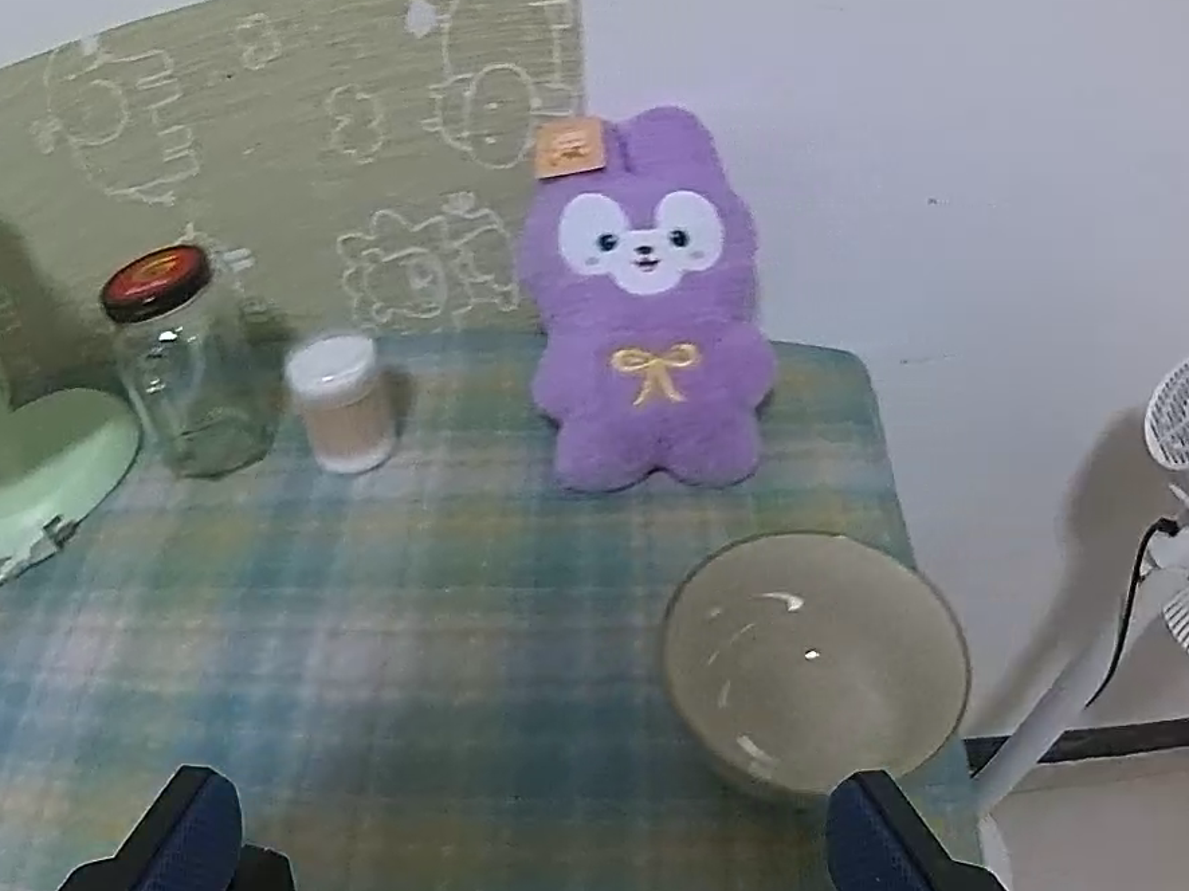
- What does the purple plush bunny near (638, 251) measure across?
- 12.3 cm
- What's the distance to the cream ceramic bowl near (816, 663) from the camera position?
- 34.8 cm
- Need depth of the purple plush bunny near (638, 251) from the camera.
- 42.2 cm
